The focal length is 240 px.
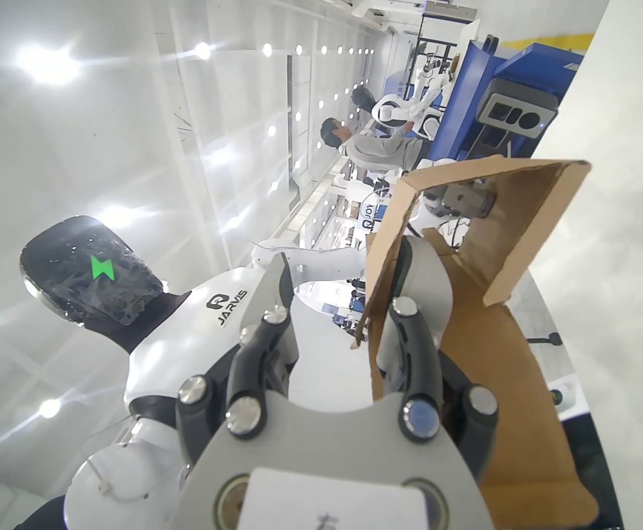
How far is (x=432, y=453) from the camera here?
5.2cm

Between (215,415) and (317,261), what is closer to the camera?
(215,415)

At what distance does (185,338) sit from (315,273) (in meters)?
0.33

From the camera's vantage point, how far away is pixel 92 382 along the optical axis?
2765 millimetres

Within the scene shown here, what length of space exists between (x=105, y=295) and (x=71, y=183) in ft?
11.48

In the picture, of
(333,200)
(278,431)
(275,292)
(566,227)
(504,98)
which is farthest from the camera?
(333,200)

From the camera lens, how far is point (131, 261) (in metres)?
0.43

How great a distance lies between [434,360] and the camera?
7.1 cm

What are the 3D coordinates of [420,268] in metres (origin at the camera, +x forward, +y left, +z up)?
(0.100, -0.038, -0.006)

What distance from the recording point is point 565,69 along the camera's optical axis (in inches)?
23.01

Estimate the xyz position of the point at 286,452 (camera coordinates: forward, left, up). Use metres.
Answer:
(0.053, 0.010, -0.045)

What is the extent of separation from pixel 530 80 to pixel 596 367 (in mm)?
873

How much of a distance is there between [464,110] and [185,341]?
1.19 meters

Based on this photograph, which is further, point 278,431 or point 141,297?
point 141,297

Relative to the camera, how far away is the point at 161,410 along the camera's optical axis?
1.024 feet

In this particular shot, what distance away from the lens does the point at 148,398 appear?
1.047 ft

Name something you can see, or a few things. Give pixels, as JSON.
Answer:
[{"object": "carton", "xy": [482, 321]}]

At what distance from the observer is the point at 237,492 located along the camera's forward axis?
0.05m
